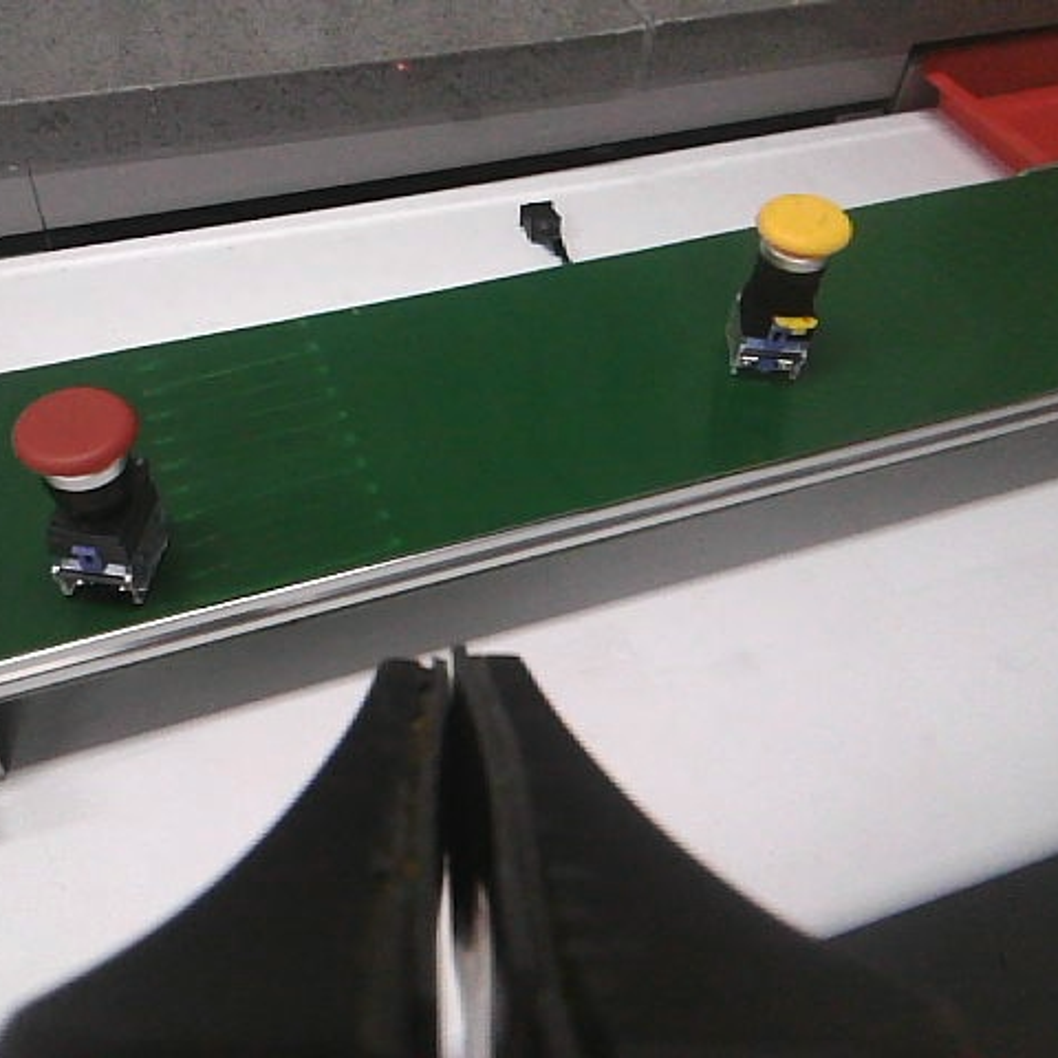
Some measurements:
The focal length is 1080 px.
[request] Before I do anything, I need to know how wide the yellow button at (803, 225) is. [centimetres]
[reply] 3.6 cm
[request] Before I do anything, I need to know how wide the red button at (78, 430) is. [centimetres]
[reply] 3.8 cm
[request] How far is it from the yellow button at (803, 225) over to the red button at (78, 430) in centimetres?
[reply] 28.9 cm
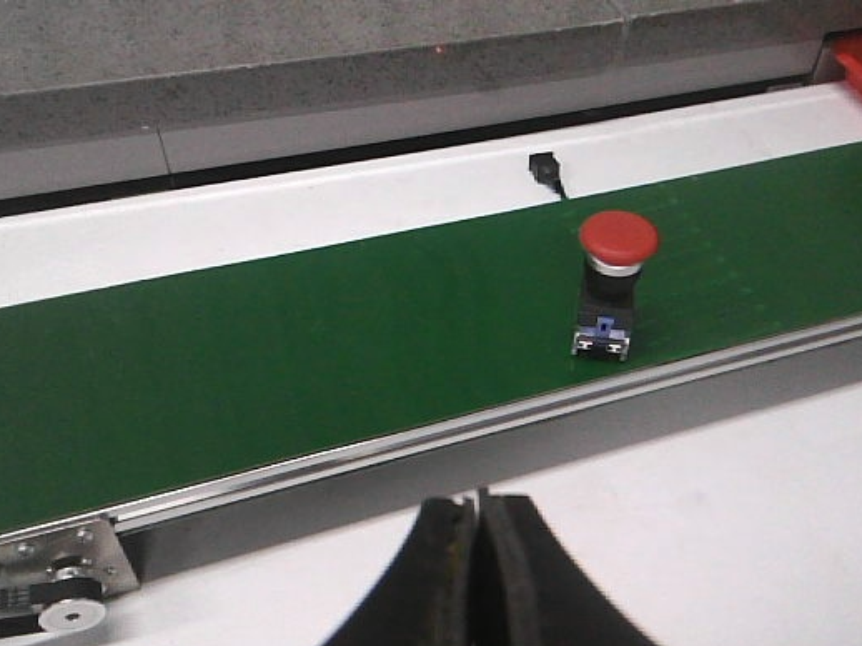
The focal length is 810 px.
[request] How far is it from the metal bracket at (55, 573) over to the red button at (616, 237) in centimetres?
[reply] 30.6 cm
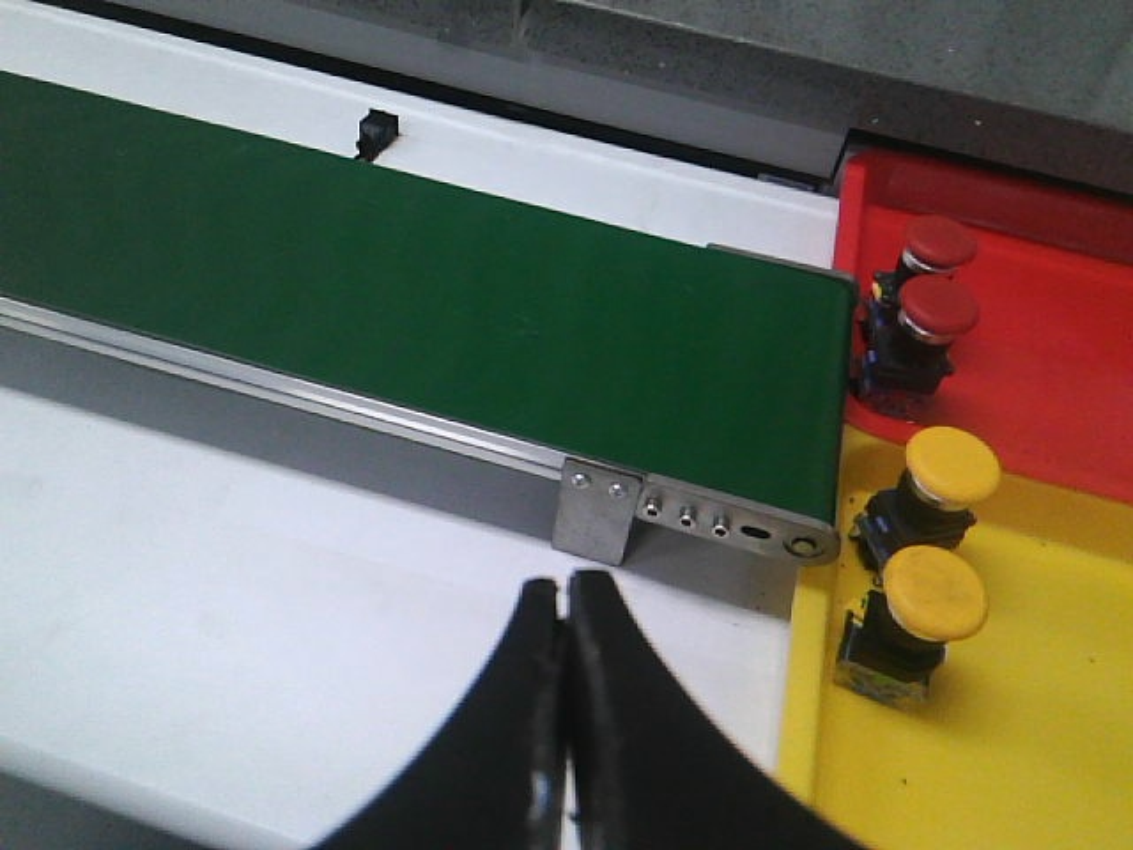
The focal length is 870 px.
[request] How far is it from the yellow button at (939, 597) over to the metal bracket at (599, 496) in centimetres?
[reply] 13.3 cm
